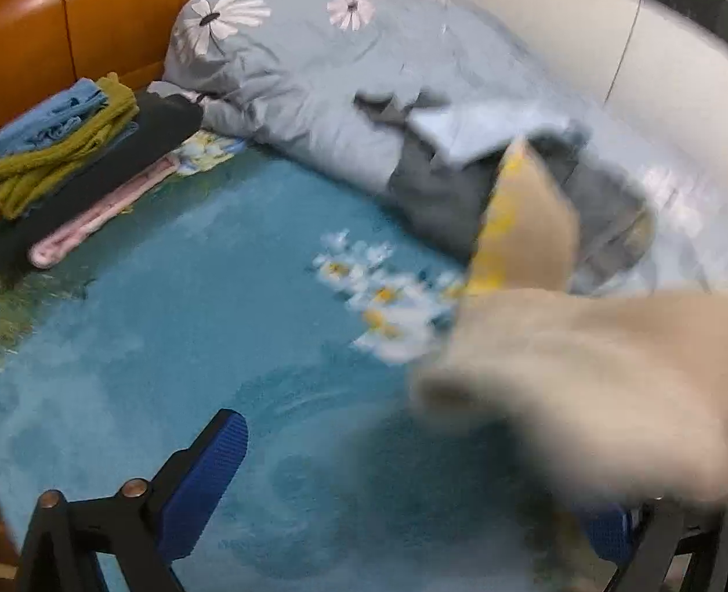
<question>How far does the camera sit from the spot at (97, 426)? (Unit: centimeters)</question>
<answer>About 26.1 centimeters.</answer>
<question>How far into the scene is the flowered duvet at (297, 66), counting from the camera? (Unit: centimeters)</question>
<answer>About 60.1 centimeters.</answer>
<question>whether the teal blanket at (181, 317) is farther from the viewer than the spot at (235, 21)
Write 1 for yes and 0 for no.</question>
<answer>0</answer>
